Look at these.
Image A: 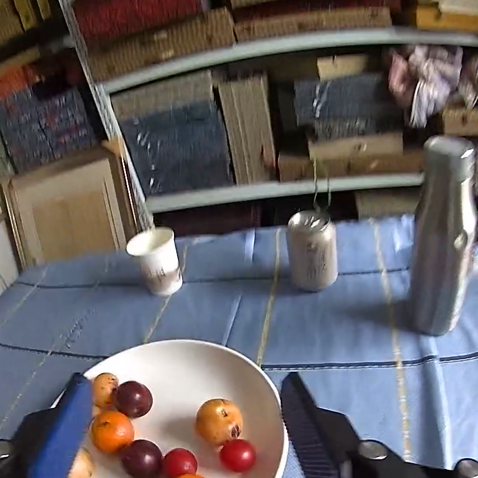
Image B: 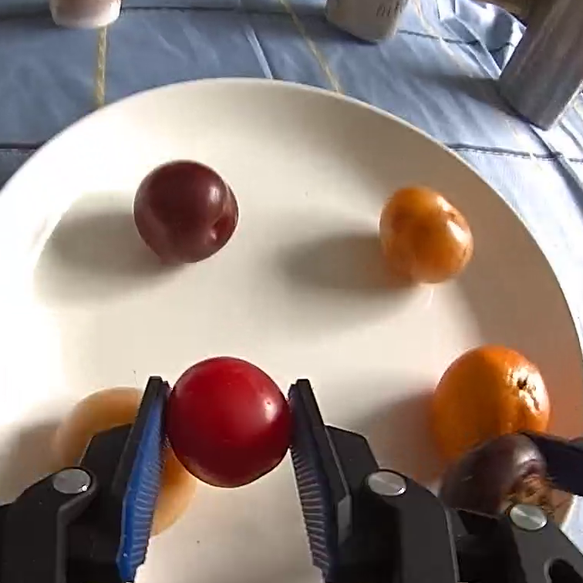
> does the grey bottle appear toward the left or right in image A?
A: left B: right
B
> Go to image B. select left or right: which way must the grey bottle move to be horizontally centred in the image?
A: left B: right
A
